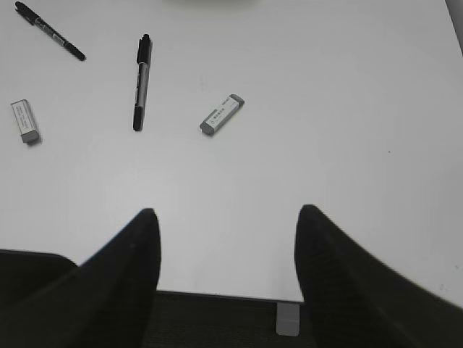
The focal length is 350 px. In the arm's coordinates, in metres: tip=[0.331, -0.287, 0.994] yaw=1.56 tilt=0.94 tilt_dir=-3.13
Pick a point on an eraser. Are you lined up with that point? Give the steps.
Eraser: pixel (22, 108)
Spot straight below the gripper: (232, 310)
Offset right in the image ≈ -0.224 m
Offset up in the image ≈ 0.205 m
Image right, in the arm's axes = (cos(yaw), sin(yaw)) = (cos(1.56), sin(1.56)) = (0.011, 1.000)
Image up, in the arm's axes = (-sin(yaw), cos(yaw)) = (-1.000, 0.011)
Move = offset right * image right + offset up * image up = -0.224 * (0.011, 1.000) + 0.205 * (-1.000, 0.011) = (-0.207, -0.222) m
Goal = tip + move = (0.331, -0.287) + (-0.207, -0.222) = (0.124, -0.509) m
Length of the move = sqrt((-0.207)^2 + (-0.222)^2) = 0.304 m
Lined up (within 0.02 m)? 0.304 >= 0.02, so no
